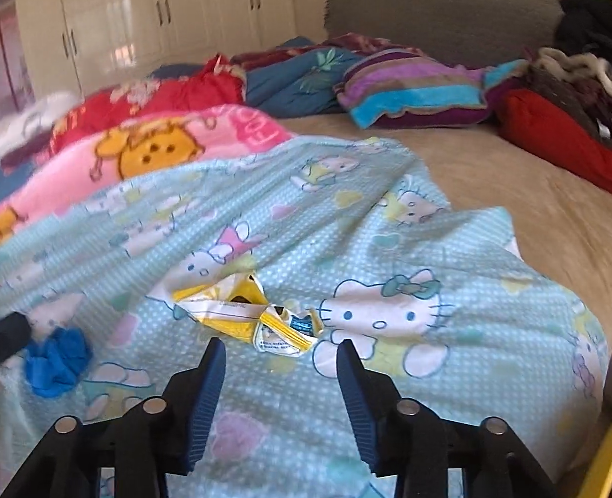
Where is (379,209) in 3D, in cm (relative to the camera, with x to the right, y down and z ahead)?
(7.5, -4.1, 30.8)

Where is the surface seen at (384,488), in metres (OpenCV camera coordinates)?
(0.046, 0.126, 0.124)

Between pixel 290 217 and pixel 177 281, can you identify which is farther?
pixel 290 217

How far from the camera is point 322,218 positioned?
32.7 centimetres

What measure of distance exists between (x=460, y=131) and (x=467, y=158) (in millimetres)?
180

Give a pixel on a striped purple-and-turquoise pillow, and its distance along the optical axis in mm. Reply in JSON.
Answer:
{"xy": [414, 92], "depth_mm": 574}

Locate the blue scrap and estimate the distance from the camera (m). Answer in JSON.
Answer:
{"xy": [55, 361], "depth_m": 0.167}

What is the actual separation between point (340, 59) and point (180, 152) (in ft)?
1.883

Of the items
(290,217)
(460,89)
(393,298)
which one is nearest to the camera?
(393,298)

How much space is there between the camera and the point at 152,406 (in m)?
0.067

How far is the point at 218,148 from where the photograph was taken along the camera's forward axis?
0.501m

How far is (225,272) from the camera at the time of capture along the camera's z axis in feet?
0.892

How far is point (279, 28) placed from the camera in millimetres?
2356

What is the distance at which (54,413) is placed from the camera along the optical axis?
15.2 centimetres

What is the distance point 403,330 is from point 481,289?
0.076 meters

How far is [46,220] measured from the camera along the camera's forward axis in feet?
1.188

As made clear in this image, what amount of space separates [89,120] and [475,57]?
1513 millimetres

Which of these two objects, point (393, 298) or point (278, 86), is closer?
point (393, 298)

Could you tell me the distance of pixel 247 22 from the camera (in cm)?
217.6
